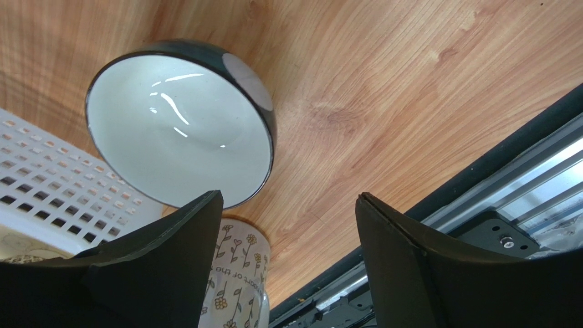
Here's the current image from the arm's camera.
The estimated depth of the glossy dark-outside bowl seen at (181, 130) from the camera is 22.8 centimetres.
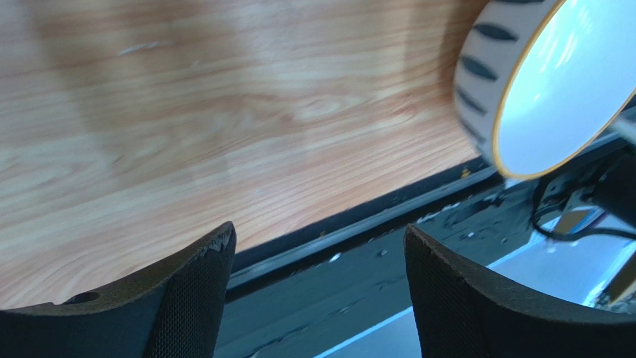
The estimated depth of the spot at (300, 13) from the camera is 14.4 centimetres.
